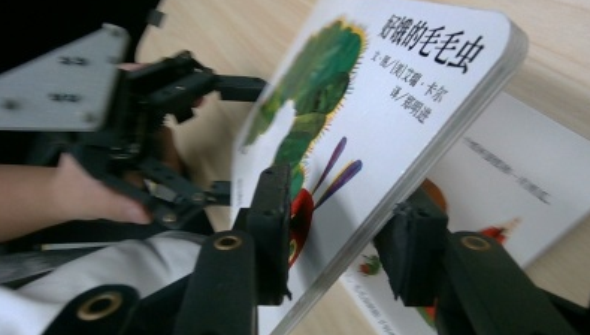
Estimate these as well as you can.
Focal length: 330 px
1. Need depth of the caterpillar book at pixel (405, 102) from the camera. Measure in mm.
about 81 mm
2. What distance separates point (18, 210) from the camera? Measure in mm.
about 272 mm
3. Which is at a greater distance from the camera, point (133, 177) or point (111, 60)?
point (133, 177)
4. How far do you reckon point (133, 177) is from the caterpillar book at pixel (405, 102)? Measure in mm.
about 189 mm
